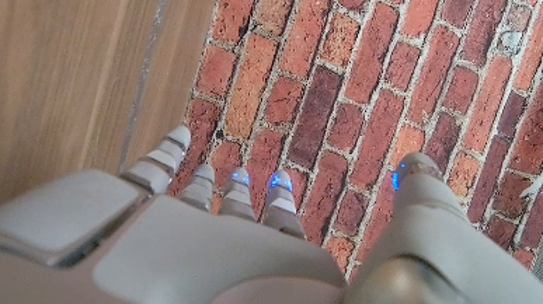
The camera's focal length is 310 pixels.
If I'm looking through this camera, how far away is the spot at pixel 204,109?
roughly 0.602 m

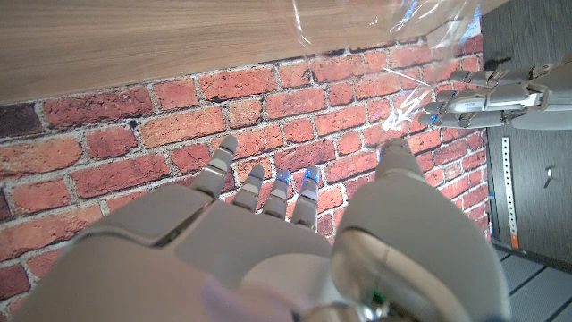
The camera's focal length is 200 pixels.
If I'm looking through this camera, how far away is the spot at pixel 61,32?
roughly 0.254 m

